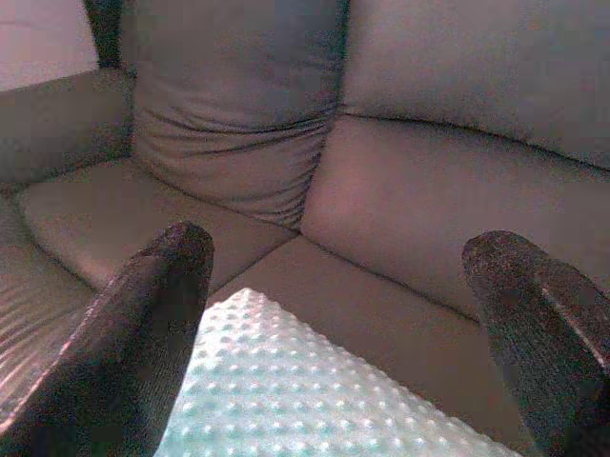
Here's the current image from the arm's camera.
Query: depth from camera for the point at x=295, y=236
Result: 0.728 m
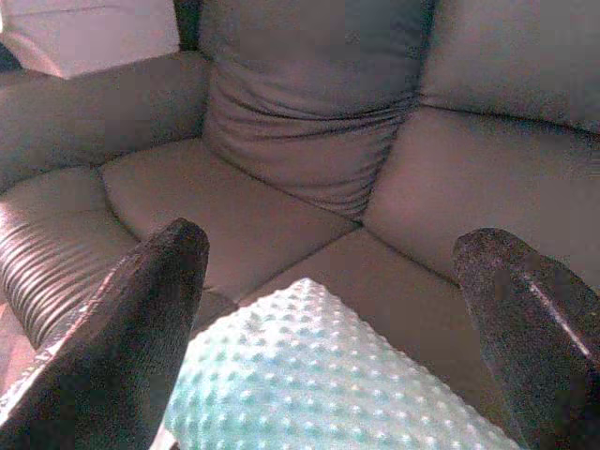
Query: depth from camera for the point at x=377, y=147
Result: 0.685 m
